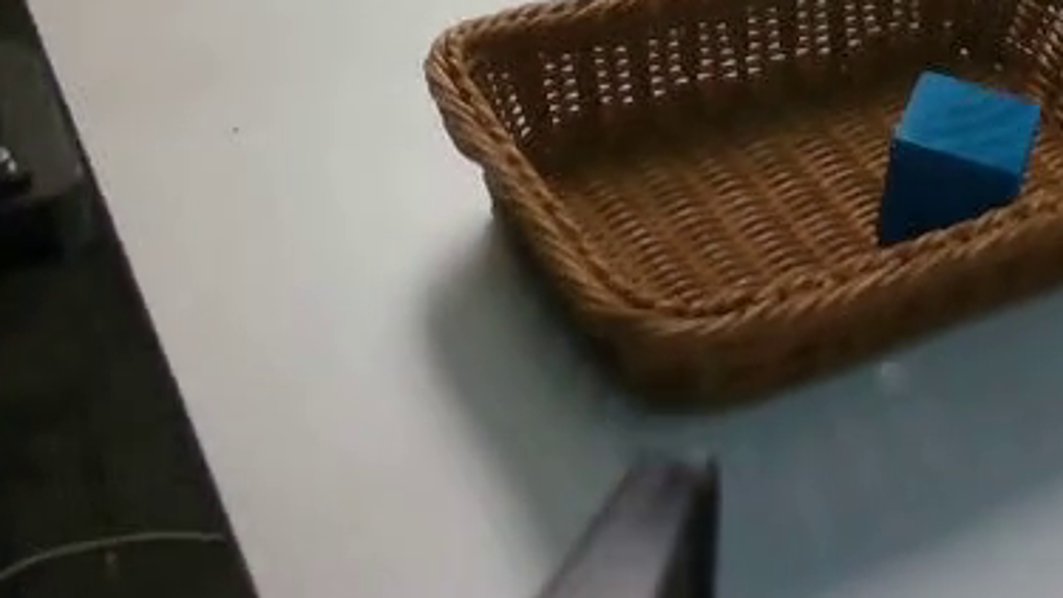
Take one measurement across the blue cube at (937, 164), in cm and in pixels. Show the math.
Physical size ≈ 5.0 cm
Endpoints: (890, 150), (1021, 189)
Apparent size = sqrt((1021 - 890)^2 + (189 - 150)^2) = 137 px
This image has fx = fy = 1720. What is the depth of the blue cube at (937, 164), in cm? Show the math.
Distance = focal length * physical size / apparent size = 1720 * 5.0 / 137 = 62.8 cm
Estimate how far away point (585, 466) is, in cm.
57.8
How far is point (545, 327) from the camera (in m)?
0.631
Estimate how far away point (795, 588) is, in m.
0.548
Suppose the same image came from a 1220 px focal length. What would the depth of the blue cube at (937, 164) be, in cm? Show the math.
Distance = focal length * physical size / apparent size = 1220 * 5.0 / 137 = 44.5 cm
